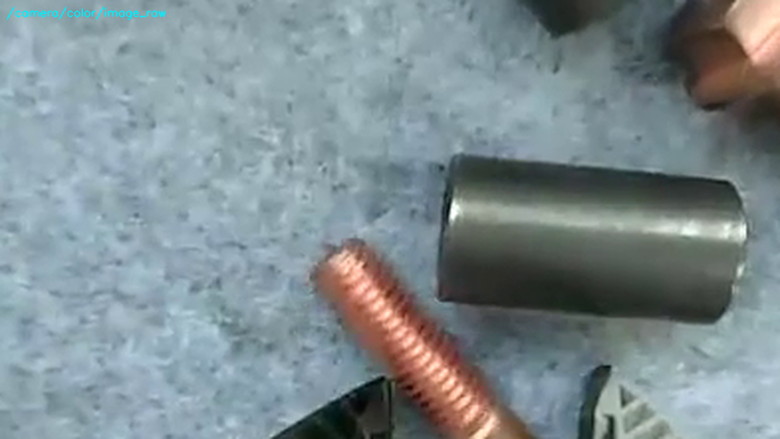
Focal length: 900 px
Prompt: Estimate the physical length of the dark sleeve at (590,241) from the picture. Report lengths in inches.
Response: I'd say 1.3 inches.

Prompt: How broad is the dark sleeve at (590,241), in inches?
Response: Just about 0.7 inches.

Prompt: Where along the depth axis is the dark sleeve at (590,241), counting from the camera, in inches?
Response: Its depth is about 3.9 inches.

